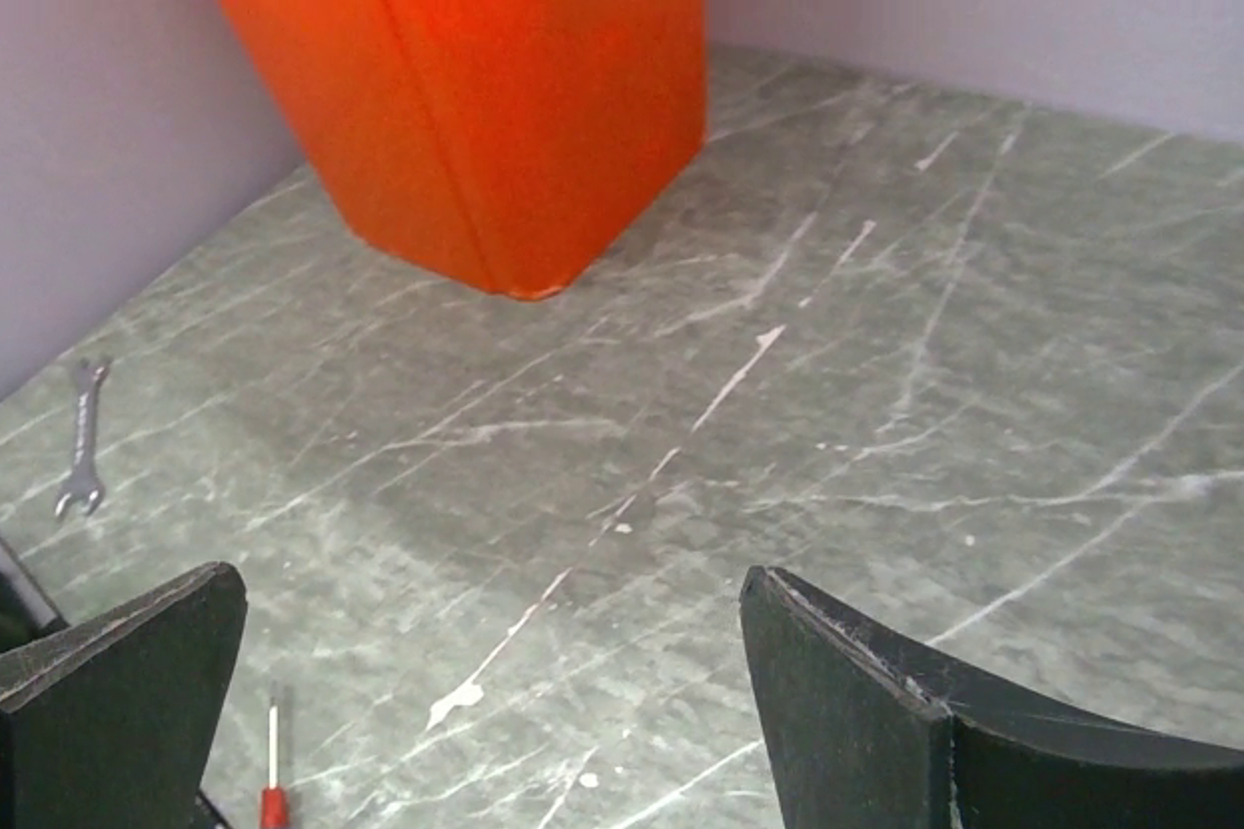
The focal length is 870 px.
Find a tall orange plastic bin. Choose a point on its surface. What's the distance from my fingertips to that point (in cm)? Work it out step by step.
Where the fingertips would meet: at (491, 585), depth ≈ 14.9 cm
Tall orange plastic bin: at (494, 118), depth ≈ 50.8 cm
Forward = object depth - fingertip depth = 50.8 - 14.9 = 35.9 cm
Right of the fingertips ≈ -1.2 cm
Down from the fingertips ≈ -22.8 cm
Total distance = sqrt(forward^2 + right^2 + down^2) = sqrt(35.9^2 + (-1.2)^2 + (-22.8)^2) = 42.5 cm
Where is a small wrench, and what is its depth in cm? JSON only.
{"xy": [82, 488], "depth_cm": 62.4}
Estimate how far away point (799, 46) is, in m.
0.72
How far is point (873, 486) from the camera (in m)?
0.47
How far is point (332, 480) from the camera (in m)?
0.57
